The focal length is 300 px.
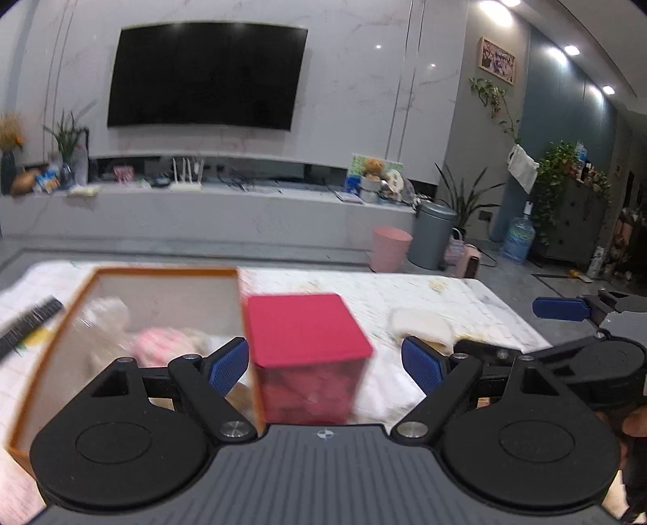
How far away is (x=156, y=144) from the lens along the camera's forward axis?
1.574 meters

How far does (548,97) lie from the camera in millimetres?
1883

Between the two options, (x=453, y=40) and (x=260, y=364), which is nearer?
(x=260, y=364)

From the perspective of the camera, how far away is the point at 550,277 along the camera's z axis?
2207 millimetres

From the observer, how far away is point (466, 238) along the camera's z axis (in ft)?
7.971

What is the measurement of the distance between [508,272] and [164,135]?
265.5 cm

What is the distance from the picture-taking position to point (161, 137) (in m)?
1.562

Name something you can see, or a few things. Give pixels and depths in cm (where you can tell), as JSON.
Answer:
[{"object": "red box", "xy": [305, 327], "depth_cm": 29.9}, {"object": "remote", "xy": [28, 323]}, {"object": "orange-rimmed box", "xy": [161, 272], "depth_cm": 35.9}]

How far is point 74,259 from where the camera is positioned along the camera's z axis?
1246 mm

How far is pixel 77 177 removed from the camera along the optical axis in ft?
4.730

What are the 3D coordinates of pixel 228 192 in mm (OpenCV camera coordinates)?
(-544, -451, 1626)

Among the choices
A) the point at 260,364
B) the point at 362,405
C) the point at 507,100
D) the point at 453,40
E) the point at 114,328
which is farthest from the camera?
the point at 507,100

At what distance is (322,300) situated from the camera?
0.351 m

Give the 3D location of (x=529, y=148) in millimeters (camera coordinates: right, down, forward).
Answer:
(1832, -1100, 2088)

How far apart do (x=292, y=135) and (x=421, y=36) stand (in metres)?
1.190

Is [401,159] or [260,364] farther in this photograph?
[401,159]

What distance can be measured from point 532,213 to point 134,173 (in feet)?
10.849

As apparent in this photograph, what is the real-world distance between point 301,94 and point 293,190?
620 mm
